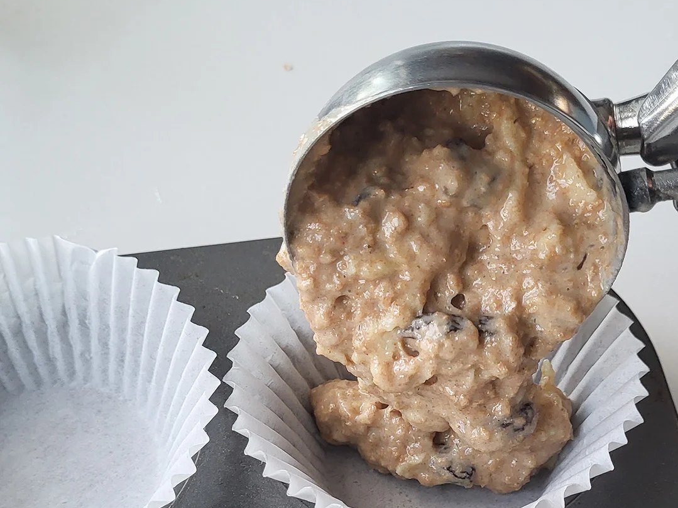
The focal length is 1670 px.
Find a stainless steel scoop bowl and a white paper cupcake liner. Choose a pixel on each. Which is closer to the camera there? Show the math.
Stainless steel scoop bowl: at (467, 76), depth: about 25.3 cm
White paper cupcake liner: at (398, 501), depth: about 31.8 cm
Depths: 25.3 < 31.8
Closer to the camera: stainless steel scoop bowl
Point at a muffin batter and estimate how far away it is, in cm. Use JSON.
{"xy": [449, 279], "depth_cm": 27.9}
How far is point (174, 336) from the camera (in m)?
0.323
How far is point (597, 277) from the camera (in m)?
0.280
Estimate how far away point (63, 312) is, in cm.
33.7
